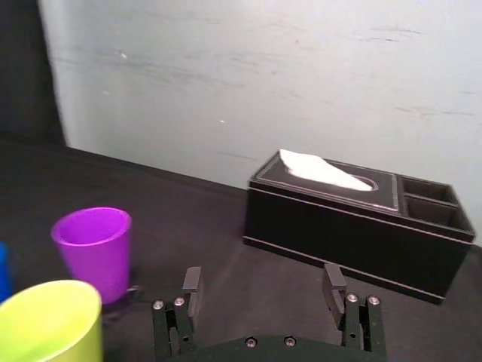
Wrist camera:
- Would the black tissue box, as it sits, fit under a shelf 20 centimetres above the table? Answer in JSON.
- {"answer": true}
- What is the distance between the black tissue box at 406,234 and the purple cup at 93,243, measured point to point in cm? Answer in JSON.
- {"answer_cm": 30.0}
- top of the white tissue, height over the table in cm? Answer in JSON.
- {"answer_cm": 11.2}
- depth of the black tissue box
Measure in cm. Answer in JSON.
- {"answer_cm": 30.4}
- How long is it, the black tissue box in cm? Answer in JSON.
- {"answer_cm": 23.2}
